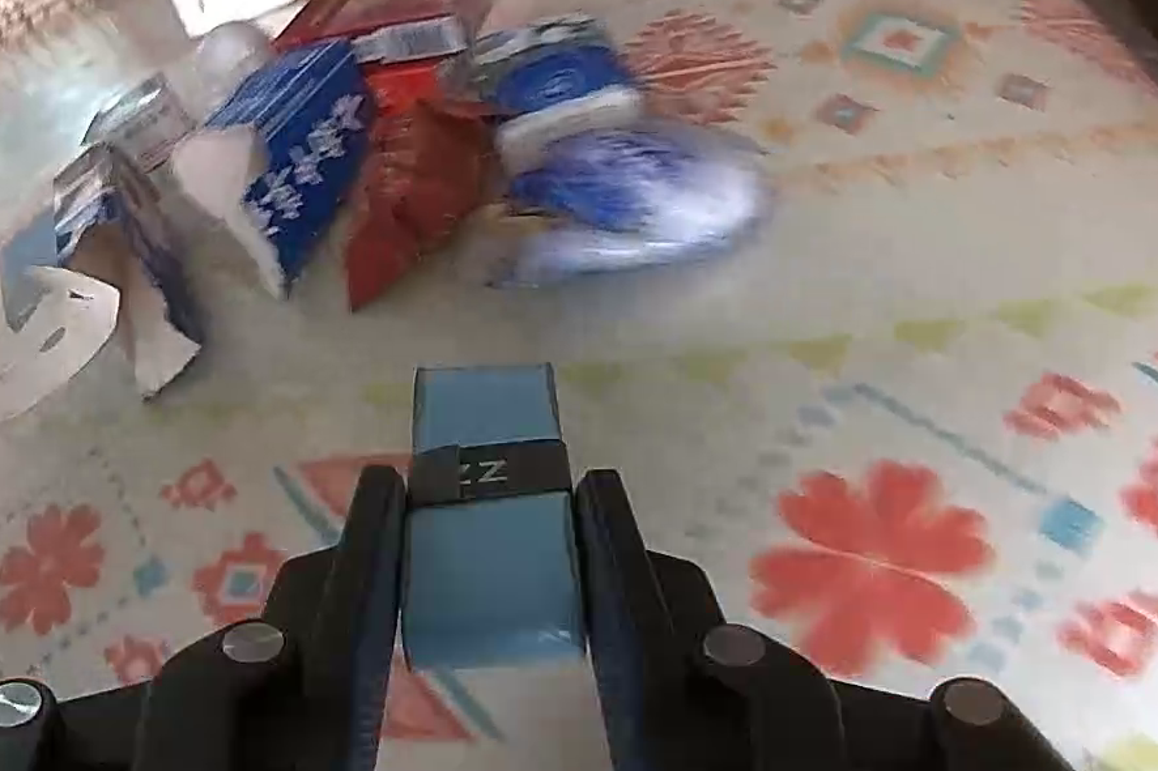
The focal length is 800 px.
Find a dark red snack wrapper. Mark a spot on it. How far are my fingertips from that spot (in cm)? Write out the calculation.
Where the fingertips would meet: at (489, 502), depth ≈ 12.9 cm
Dark red snack wrapper: at (428, 173), depth ≈ 24.7 cm
Forward = object depth − fingertip depth = 24.7 − 12.9 = 11.8 cm
Right of the fingertips ≈ -1.8 cm
Down from the fingertips ≈ -7.0 cm
Total distance = √(forward² + right² + down²) = √(11.8² + (-1.8)² + (-7.0)²) = 13.8 cm
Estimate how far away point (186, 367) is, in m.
0.28
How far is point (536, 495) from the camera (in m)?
0.12
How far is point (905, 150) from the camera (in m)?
0.24
